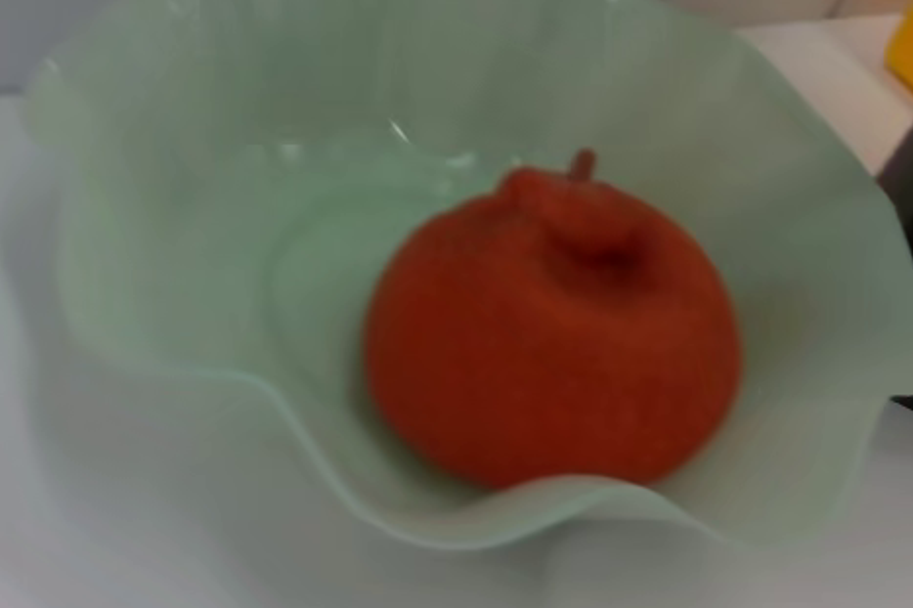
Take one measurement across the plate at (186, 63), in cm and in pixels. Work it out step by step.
Physical size ≈ 20.9 cm
Opposite edges: (110, 6), (853, 462)
Size in pixels = √((853 − 110)² + (462 − 6)²) = 872 px
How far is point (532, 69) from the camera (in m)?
0.37
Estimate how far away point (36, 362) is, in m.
0.30
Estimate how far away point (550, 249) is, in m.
0.27
